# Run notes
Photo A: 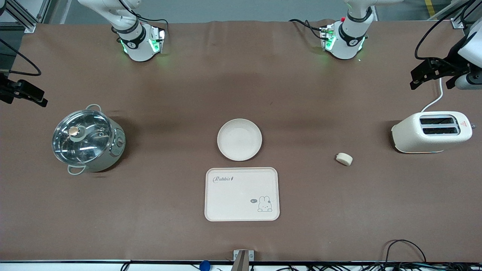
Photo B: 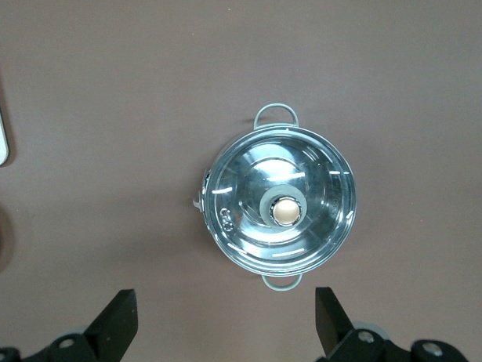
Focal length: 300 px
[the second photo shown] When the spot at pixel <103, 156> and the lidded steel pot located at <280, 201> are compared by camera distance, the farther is the spot at pixel <103, 156>.
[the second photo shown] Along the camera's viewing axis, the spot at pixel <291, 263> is 51 cm out.
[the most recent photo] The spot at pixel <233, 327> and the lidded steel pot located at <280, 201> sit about 36 cm from each other.
